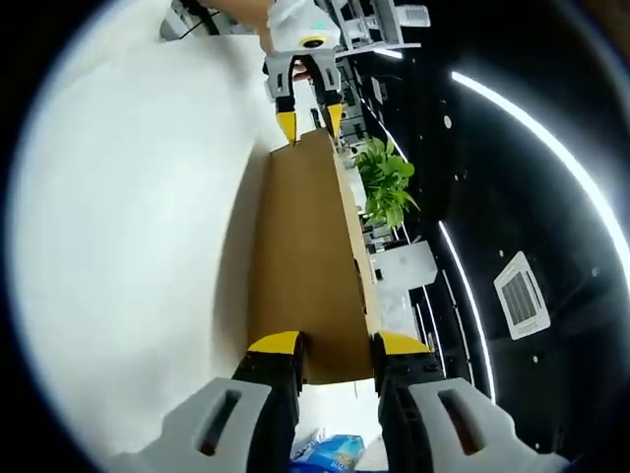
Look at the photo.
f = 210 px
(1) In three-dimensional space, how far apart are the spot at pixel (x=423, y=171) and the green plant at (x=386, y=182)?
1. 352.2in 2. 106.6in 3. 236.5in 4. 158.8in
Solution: 4.
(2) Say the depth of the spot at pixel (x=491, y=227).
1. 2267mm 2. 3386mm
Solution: 1.
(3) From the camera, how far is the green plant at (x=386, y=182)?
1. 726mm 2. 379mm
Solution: 1.
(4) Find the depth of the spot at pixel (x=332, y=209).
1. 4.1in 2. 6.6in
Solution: 2.
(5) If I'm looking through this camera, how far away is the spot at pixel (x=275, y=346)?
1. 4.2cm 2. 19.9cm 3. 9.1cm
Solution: 3.
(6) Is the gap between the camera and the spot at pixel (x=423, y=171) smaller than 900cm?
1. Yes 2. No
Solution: 1.
